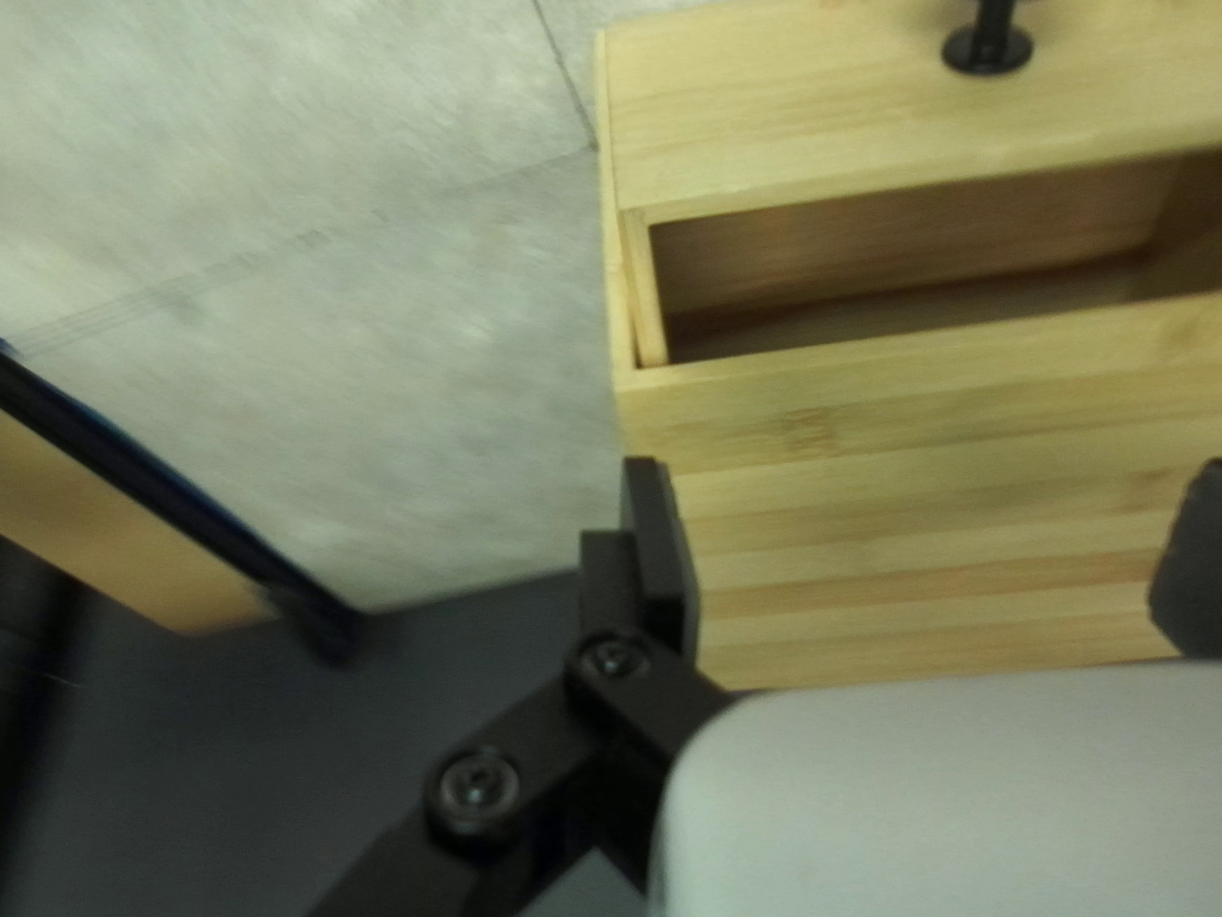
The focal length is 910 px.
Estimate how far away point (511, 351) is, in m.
0.44
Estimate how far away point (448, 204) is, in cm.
37.1
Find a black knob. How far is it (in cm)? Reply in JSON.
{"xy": [989, 46], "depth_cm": 18.2}
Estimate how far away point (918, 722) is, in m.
0.08
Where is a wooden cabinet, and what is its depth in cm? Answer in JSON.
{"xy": [823, 450], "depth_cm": 23.2}
